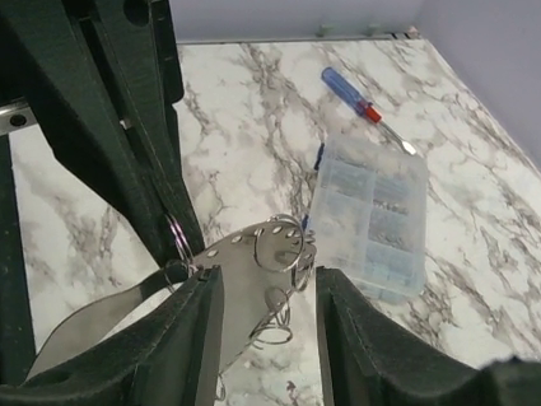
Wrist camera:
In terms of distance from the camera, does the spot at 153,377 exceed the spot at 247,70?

no

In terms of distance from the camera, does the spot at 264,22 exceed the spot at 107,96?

yes

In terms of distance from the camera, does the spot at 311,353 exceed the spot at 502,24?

no

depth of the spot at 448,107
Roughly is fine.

80 centimeters

